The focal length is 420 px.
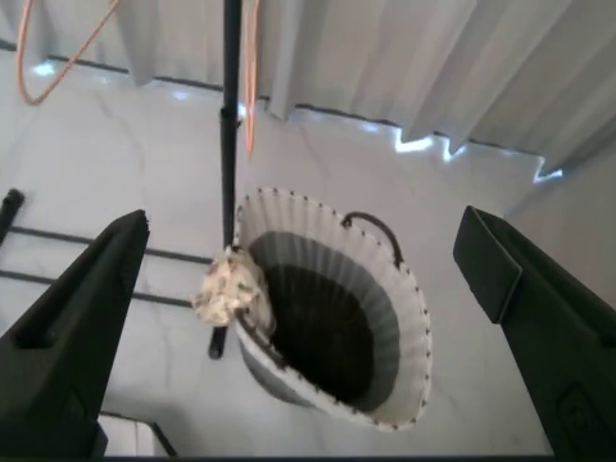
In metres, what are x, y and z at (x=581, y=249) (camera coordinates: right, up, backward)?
(0.757, -0.052, -1.215)

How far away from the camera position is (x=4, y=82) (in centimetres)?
141.5

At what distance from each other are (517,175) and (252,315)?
1301 millimetres

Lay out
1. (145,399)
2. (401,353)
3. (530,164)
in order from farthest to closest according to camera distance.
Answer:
(530,164) > (145,399) > (401,353)

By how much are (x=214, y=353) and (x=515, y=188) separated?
1.234 m

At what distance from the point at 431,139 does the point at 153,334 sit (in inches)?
47.94

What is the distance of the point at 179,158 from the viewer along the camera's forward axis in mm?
1406

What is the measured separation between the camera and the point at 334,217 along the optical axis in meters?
0.877

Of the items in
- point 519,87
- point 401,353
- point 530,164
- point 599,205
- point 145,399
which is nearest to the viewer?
point 401,353

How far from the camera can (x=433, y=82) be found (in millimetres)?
1368

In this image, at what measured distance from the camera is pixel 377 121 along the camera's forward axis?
161.4 centimetres

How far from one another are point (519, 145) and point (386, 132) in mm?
501

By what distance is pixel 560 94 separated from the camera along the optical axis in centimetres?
141.3

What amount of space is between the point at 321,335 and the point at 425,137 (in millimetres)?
895

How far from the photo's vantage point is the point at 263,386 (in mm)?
1089

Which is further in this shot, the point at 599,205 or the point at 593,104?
the point at 593,104

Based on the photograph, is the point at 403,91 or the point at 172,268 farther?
the point at 403,91

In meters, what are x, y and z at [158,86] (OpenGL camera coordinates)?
(-0.569, 0.549, -1.533)

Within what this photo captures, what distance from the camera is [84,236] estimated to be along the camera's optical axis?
1.209 meters

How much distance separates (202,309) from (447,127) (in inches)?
46.64

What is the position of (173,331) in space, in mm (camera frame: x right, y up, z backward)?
(-378, -283, -1136)

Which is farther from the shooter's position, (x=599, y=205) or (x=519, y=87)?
(x=519, y=87)

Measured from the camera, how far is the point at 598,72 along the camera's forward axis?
1.328 meters
